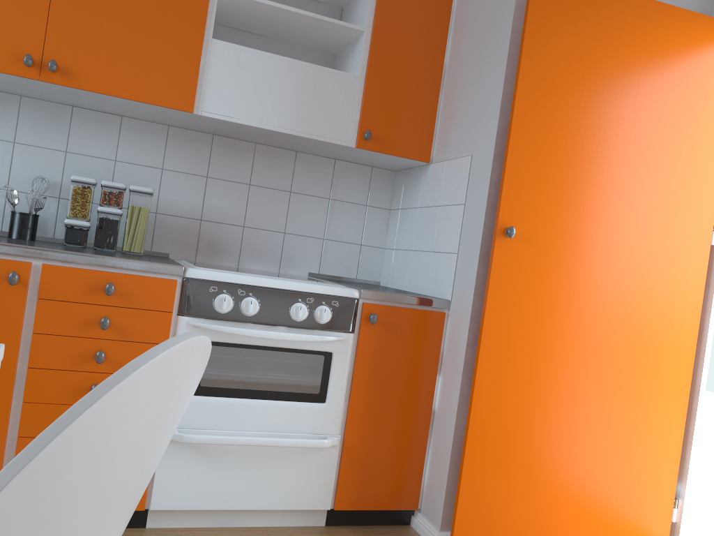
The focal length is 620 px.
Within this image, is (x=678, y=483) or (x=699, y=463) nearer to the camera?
(x=678, y=483)

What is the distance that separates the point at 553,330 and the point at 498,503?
2.03ft

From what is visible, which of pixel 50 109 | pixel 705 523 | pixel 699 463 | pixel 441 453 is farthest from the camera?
pixel 699 463

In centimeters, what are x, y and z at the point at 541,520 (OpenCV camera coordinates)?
(71, 90, 215)

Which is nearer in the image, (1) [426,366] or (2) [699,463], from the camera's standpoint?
(1) [426,366]

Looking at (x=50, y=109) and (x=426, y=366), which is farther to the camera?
(x=50, y=109)

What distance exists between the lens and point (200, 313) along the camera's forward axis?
6.56 feet

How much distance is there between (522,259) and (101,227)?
1540mm

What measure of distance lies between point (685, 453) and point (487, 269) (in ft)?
3.40

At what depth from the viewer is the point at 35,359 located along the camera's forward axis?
6.08 ft

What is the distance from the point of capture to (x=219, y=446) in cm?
205

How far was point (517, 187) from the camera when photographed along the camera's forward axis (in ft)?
6.84

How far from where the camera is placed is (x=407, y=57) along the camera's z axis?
255cm

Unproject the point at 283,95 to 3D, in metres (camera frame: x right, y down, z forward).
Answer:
(-0.21, -0.64, 2.39)

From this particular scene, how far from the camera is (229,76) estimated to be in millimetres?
2321

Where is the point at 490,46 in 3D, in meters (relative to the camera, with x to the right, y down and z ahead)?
(0.56, -0.80, 2.30)

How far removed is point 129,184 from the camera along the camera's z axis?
2.55 m

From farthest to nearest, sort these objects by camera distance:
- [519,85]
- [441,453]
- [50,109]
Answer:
1. [50,109]
2. [441,453]
3. [519,85]

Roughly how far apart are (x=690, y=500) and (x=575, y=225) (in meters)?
6.14

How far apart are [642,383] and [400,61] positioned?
1.55 m

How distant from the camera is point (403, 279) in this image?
271 centimetres

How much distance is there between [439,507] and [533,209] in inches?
43.3

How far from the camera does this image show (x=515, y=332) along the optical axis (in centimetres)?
210
